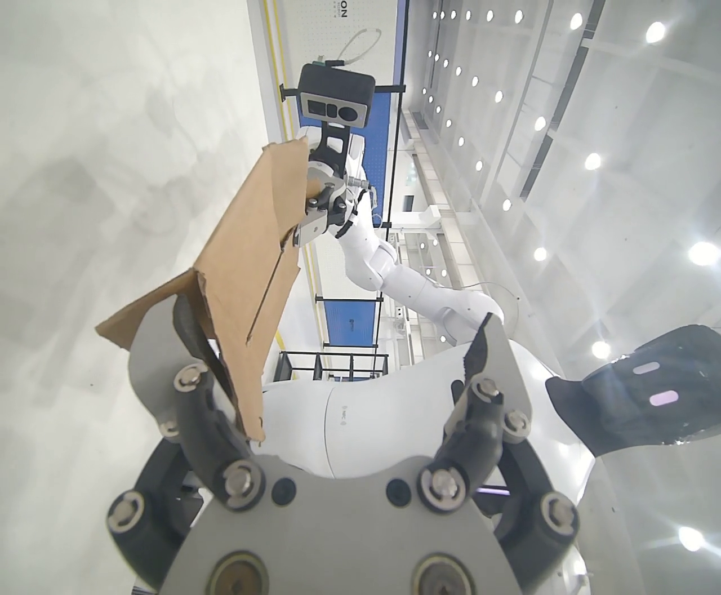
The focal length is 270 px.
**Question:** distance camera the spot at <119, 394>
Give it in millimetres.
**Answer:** around 241 mm

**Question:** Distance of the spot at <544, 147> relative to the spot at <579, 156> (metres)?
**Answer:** around 0.74 m

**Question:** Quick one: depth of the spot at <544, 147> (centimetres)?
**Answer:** around 406 cm

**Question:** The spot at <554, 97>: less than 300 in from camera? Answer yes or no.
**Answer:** yes

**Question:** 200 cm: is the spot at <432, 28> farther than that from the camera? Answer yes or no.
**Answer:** yes

